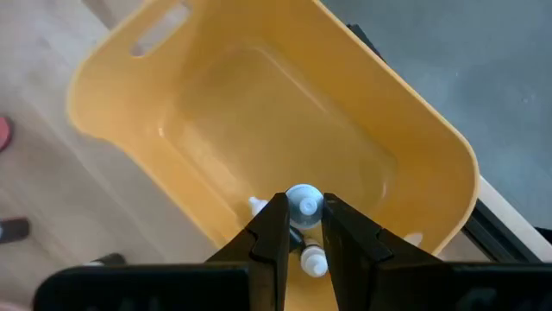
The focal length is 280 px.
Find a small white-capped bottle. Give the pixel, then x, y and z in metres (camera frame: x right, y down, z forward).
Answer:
(303, 204), at (0.009, 0.018, 0.104)

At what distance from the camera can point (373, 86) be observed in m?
0.169

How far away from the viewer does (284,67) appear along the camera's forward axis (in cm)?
22.3

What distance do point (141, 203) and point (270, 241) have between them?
188mm

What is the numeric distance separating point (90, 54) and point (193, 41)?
71mm

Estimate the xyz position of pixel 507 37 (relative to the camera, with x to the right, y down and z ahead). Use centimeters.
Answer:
(90.3, -47.1, 109.9)

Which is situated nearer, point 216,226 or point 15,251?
point 216,226

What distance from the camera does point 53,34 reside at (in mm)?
233

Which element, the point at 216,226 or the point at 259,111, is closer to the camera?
the point at 216,226

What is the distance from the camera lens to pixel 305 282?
0.678 ft

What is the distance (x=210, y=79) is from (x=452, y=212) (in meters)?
0.192

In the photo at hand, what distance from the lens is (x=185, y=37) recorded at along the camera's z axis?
19.6 cm

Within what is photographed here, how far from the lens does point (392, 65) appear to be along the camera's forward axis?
3.570 feet

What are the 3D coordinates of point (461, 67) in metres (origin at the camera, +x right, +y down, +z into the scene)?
(0.710, -0.347, 1.088)

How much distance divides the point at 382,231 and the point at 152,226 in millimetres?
198

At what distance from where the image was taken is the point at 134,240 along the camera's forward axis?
0.714 feet

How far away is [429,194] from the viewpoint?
18.3 centimetres
